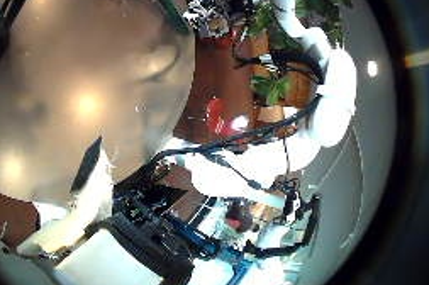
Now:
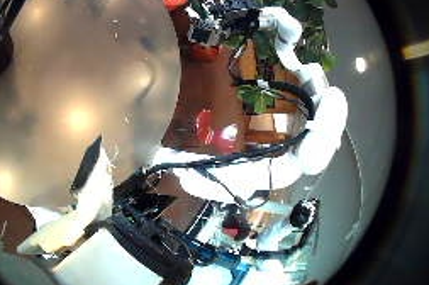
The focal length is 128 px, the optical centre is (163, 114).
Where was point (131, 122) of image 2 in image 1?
[143, 111]
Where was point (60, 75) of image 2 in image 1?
[64, 61]
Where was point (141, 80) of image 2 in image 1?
[153, 65]
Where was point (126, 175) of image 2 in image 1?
[136, 167]
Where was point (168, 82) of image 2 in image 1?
[181, 67]
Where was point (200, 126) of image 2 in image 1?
[211, 115]
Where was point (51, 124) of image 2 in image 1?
[56, 115]
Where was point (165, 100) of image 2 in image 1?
[178, 87]
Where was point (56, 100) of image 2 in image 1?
[61, 89]
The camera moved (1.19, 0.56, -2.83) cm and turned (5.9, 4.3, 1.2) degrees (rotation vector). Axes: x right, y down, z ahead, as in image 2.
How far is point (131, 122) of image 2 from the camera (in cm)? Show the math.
In image 1: (143, 111)
Lens distortion: small
Without the rotation = (143, 111) rotated by (-5.9, -4.3, -1.2) degrees = (133, 125)
Disparity in y = 125 - 122 = 3 px, too small to triangulate
Depth by eye ~ 39.7 cm
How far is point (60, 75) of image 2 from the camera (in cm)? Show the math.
In image 1: (64, 61)
Lens distortion: too large to triangulate
Depth by eye ~ 24.1 cm
